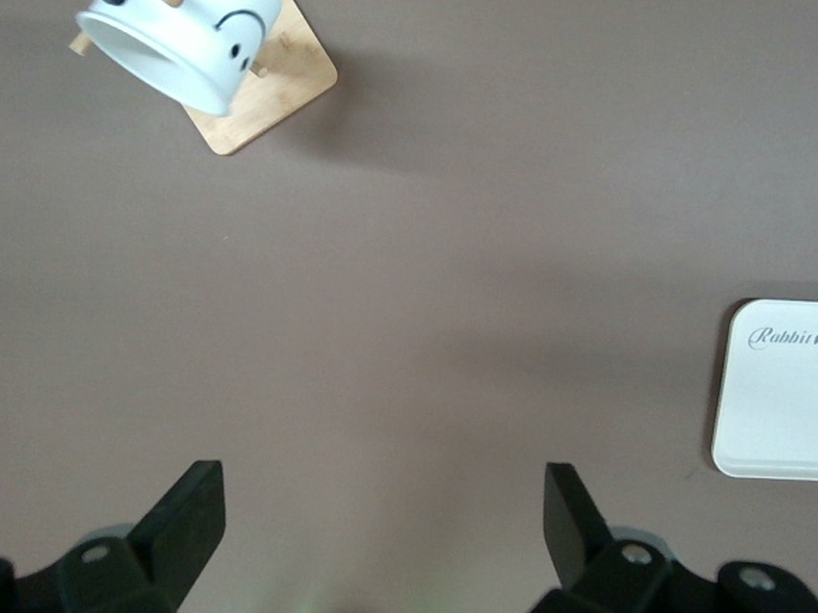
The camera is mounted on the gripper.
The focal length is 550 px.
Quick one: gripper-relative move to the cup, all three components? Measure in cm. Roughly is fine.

Left by 12 cm, then up by 18 cm, then forward by 15 cm.

